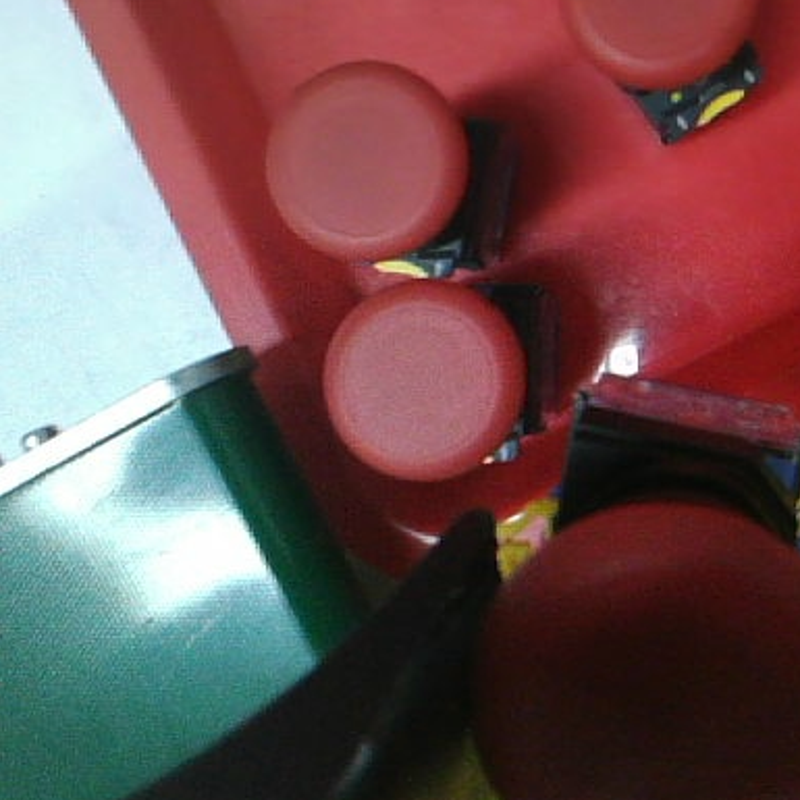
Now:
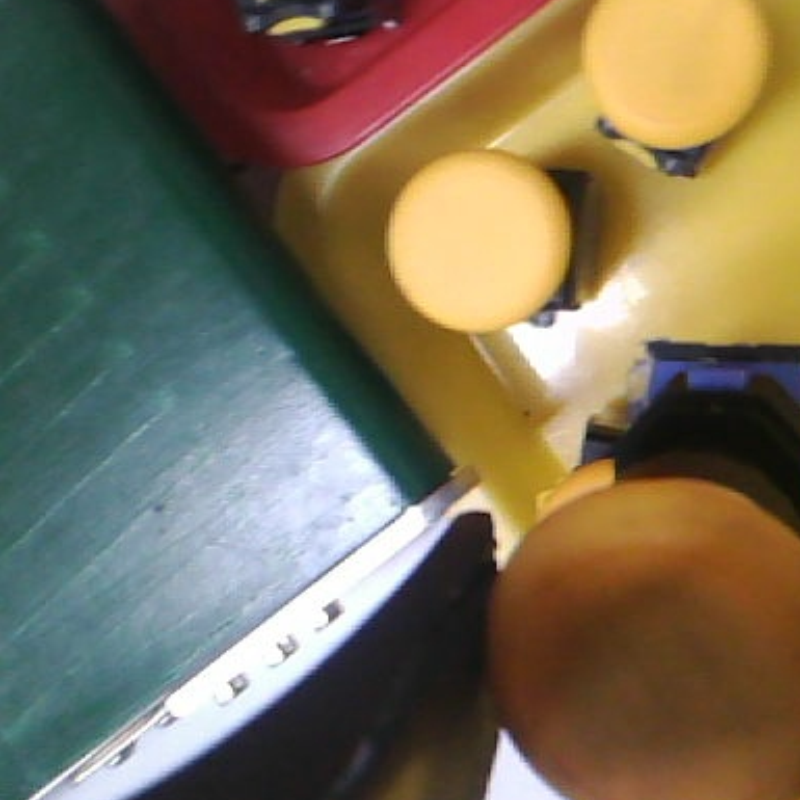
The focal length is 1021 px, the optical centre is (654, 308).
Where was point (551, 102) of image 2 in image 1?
hidden
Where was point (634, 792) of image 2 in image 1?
moved
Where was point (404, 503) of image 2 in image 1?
out of view
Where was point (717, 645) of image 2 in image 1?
moved
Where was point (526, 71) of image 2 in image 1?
hidden
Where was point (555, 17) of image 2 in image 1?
hidden
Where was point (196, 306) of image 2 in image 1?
out of view
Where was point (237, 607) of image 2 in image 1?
out of view
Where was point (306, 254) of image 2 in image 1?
hidden
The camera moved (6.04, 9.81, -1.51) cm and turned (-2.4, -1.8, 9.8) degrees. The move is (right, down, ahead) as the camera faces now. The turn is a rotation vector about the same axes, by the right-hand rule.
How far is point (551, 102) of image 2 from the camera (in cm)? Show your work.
Match in image 1: hidden, so can't triangulate
Depth ≈ 28.8 cm
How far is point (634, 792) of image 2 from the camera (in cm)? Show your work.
Match in image 1: it moved, so can't triangulate
Depth ≈ 9.2 cm
